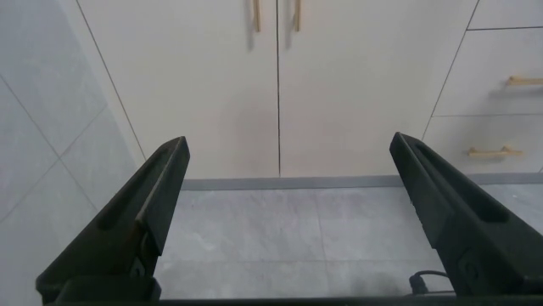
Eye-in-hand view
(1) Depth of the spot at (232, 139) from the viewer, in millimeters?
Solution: Approx. 810 mm
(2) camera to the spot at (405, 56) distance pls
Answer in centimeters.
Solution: Approx. 64.7 cm
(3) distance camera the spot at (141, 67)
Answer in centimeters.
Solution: Approx. 66.0 cm
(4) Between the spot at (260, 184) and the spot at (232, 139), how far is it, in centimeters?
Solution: Approx. 26.2 cm
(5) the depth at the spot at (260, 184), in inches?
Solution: Approx. 39.8 in
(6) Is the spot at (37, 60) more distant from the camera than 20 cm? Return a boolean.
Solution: True
